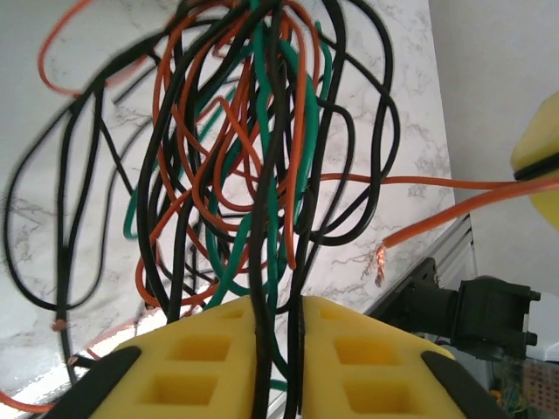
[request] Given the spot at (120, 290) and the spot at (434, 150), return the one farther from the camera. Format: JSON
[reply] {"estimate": "spot at (434, 150)"}
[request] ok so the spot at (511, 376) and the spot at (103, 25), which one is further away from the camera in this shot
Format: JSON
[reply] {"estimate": "spot at (511, 376)"}
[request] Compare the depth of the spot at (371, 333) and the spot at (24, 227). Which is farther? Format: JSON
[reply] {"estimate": "spot at (24, 227)"}
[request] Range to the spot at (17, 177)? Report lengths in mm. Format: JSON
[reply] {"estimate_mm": 177}
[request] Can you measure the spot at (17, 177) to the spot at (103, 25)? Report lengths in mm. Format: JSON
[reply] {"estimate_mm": 106}
